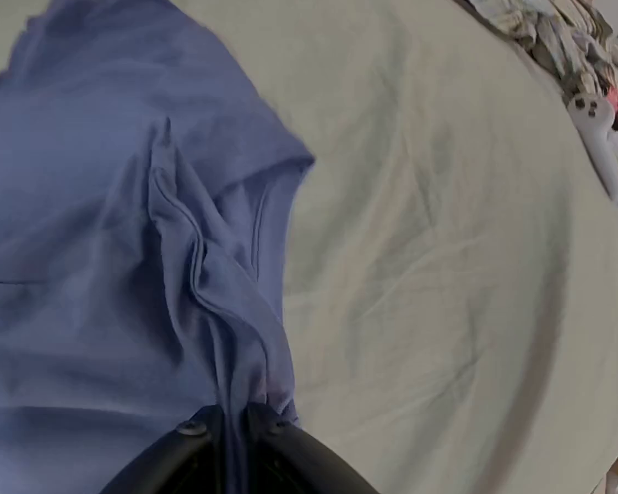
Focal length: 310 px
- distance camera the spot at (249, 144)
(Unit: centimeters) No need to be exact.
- Around 17 cm.
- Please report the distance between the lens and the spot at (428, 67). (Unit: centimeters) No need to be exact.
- Around 23 cm.
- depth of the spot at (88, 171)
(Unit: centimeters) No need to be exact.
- Around 14 cm.
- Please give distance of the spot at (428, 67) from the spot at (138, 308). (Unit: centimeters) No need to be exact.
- Around 28 cm.
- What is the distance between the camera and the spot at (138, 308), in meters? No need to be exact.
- Around 0.13 m.
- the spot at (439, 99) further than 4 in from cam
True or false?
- True.
